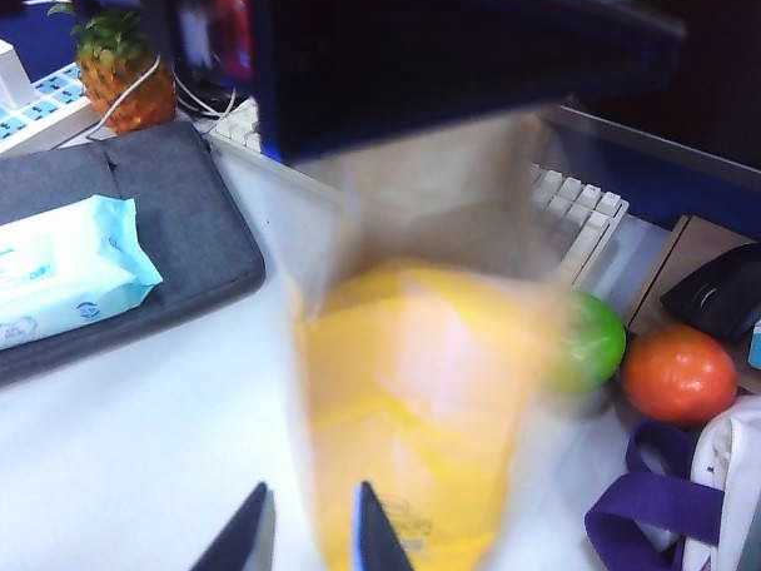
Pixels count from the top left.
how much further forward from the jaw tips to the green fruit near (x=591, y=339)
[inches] 11.0 inches along the approach axis.
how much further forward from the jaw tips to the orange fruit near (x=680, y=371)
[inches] 9.8 inches along the approach axis.
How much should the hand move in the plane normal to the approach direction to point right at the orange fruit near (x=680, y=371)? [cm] It's 22.3 centimeters right and 18.9 centimeters down in the gripper's frame.
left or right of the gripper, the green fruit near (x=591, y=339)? Right for the green fruit near (x=591, y=339).
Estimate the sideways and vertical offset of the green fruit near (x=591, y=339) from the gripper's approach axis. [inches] In the gripper's own frame, pointing the fingers straight at the green fruit near (x=591, y=339) calls for a shift of 6.7 inches right and 7.4 inches down.
